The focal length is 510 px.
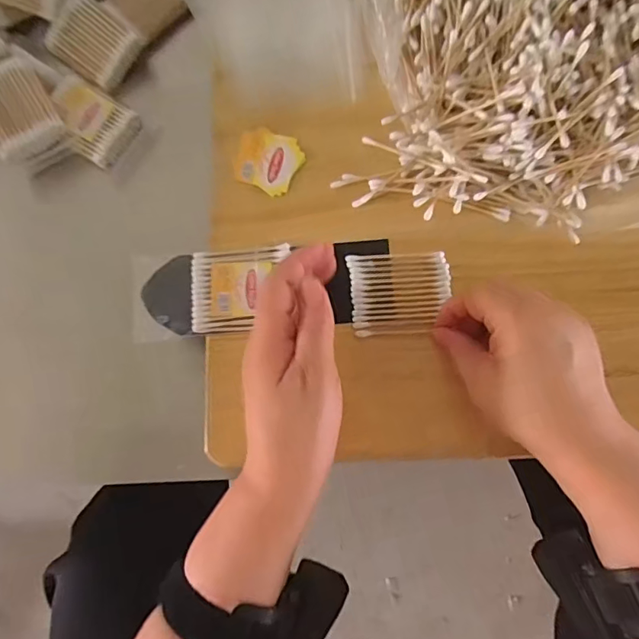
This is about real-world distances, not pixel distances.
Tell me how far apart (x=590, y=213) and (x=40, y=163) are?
451 millimetres

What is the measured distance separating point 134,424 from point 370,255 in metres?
0.347

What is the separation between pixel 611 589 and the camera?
11.14 inches

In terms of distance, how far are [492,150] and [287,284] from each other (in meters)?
0.184

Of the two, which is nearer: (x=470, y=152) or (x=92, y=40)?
(x=470, y=152)

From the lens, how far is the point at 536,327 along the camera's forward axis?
0.968 ft

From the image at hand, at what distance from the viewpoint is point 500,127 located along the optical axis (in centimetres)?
35.0

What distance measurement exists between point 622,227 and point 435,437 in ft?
0.682

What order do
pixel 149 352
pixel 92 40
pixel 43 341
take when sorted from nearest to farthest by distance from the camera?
1. pixel 92 40
2. pixel 43 341
3. pixel 149 352

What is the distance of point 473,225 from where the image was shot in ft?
1.249

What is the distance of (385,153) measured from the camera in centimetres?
38.8

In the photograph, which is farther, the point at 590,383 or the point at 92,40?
the point at 92,40

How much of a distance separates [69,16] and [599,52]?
16.82 inches

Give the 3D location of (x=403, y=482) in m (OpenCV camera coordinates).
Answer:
(0.136, 0.264, 0.825)

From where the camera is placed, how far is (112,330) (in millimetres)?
537

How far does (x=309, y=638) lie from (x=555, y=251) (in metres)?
0.305

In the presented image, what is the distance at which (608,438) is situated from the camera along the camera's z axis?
0.277 metres

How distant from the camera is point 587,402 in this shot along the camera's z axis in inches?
11.20

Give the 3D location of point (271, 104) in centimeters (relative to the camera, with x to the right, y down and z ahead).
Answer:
(-3.8, -16.9, 40.0)

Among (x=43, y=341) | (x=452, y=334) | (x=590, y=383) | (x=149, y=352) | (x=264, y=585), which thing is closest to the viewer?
(x=264, y=585)

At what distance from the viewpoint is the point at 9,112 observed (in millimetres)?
418

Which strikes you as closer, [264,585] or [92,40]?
[264,585]

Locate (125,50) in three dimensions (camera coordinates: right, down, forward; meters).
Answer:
(-0.168, -0.232, 0.441)
